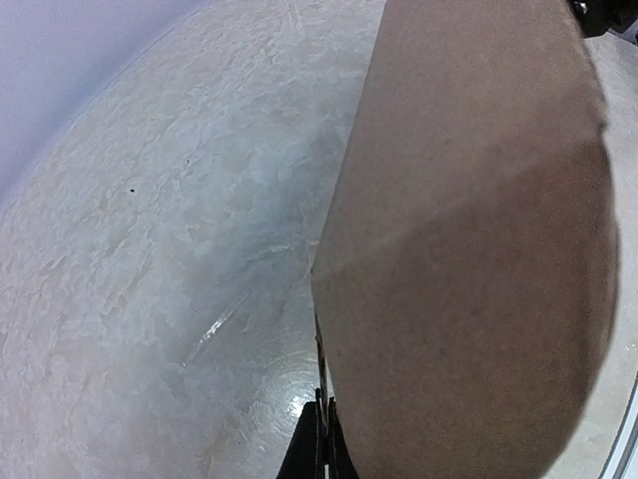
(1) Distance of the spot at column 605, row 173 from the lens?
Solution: Close to 23.8 cm.
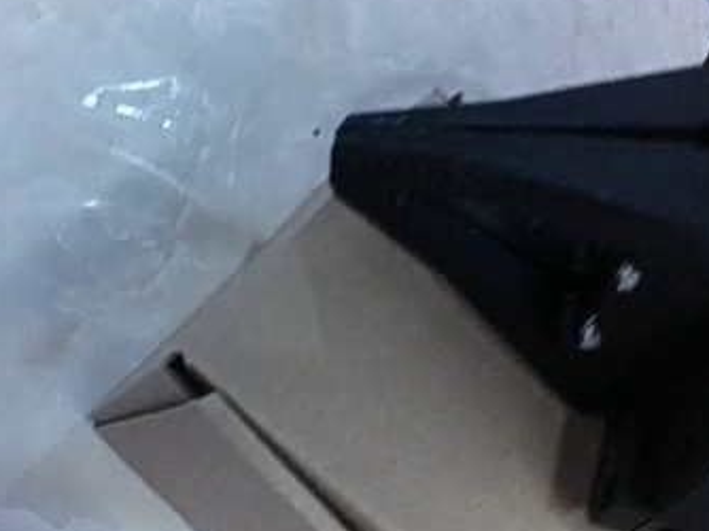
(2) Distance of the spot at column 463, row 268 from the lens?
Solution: Close to 15.5 cm.
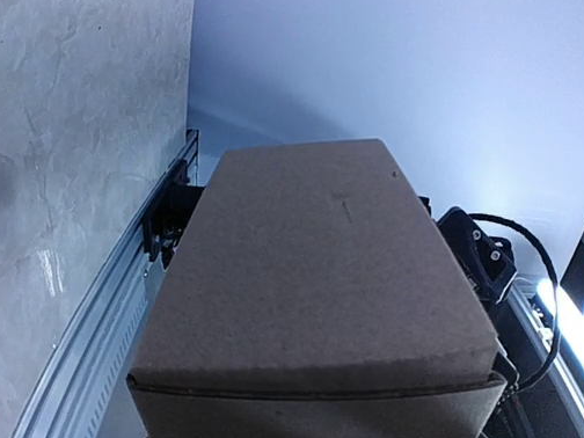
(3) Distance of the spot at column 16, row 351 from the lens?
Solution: Close to 21.2 cm.
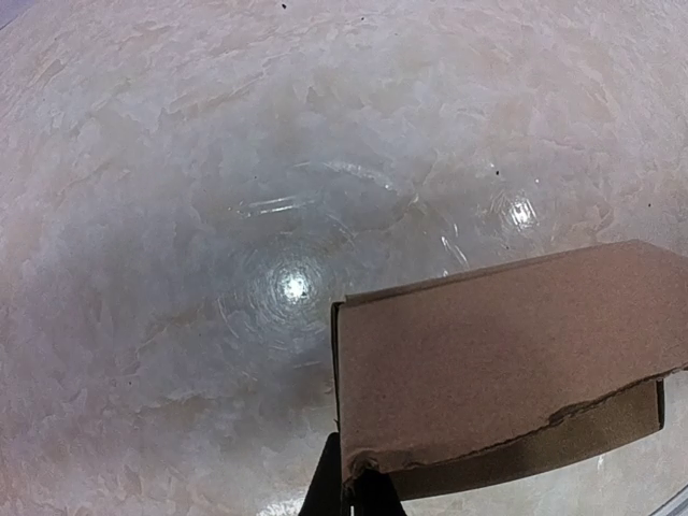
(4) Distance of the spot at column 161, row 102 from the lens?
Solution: Close to 24.3 cm.
